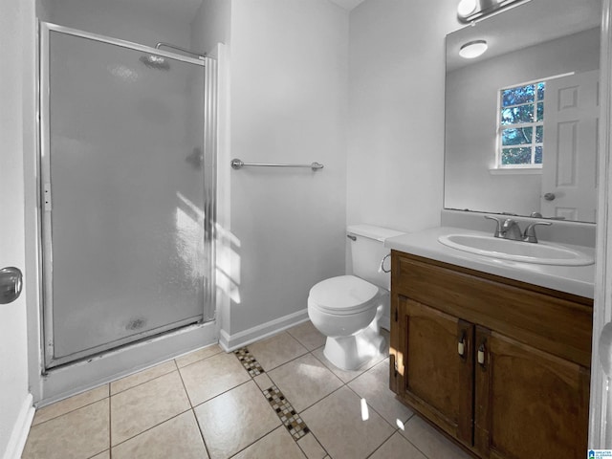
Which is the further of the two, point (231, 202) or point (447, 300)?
point (231, 202)

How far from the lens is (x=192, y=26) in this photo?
249 centimetres

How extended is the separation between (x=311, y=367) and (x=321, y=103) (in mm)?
1826

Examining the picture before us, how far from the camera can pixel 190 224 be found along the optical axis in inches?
71.5

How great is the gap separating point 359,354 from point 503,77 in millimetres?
1658

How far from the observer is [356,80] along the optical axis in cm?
223

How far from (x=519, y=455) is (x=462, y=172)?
1.26 meters

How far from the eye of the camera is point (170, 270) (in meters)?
1.77

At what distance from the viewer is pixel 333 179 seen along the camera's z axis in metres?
2.29

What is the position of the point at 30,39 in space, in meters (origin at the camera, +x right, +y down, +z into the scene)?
(-1.21, -0.83, 1.26)

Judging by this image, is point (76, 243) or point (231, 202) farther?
point (231, 202)

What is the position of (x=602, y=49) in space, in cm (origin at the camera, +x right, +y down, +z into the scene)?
(39, -24, 38)

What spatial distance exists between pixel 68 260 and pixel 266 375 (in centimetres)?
120

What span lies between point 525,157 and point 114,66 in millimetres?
2092

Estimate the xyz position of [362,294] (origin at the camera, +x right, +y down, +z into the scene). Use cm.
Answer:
(33, 38, 169)

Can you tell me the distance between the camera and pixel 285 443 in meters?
1.23

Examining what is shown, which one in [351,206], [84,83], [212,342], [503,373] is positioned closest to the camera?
[503,373]

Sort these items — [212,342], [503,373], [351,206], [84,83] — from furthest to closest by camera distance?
[351,206], [212,342], [84,83], [503,373]

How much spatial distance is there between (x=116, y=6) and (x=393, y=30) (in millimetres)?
2128

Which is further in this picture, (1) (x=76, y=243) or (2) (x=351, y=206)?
(2) (x=351, y=206)

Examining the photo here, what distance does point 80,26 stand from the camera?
2133mm

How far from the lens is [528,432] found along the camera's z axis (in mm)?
944

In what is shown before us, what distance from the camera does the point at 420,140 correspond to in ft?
5.93
